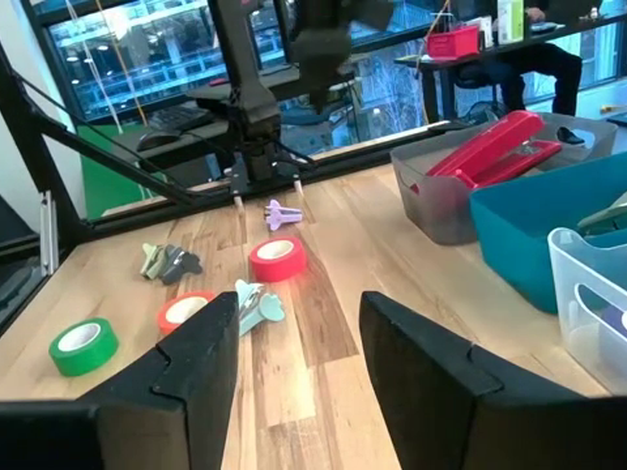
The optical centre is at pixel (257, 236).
Query: The camera defines the axes x forward, y left, z up. What's the position of the red tape roll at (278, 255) relative to it in millimetres?
Result: (491, -16, -23)
Query: Report x, y, z in millimetres for the red stapler, relative to the camera, with axes x forward, y left, z up.
Result: (477, -267, 92)
